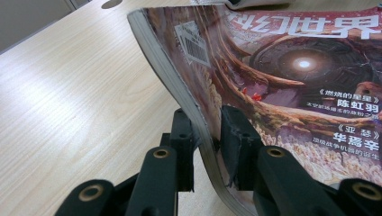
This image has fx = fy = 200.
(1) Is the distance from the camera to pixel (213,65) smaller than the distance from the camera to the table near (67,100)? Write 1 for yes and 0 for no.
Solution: 1
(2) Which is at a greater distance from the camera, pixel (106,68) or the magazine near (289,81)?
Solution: pixel (106,68)
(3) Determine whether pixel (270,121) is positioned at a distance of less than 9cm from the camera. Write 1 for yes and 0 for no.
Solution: 0
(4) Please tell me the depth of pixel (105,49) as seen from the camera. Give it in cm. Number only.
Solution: 30.8
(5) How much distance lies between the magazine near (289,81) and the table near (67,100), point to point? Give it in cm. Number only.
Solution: 25.5
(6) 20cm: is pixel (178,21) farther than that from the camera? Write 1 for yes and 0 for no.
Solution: 0
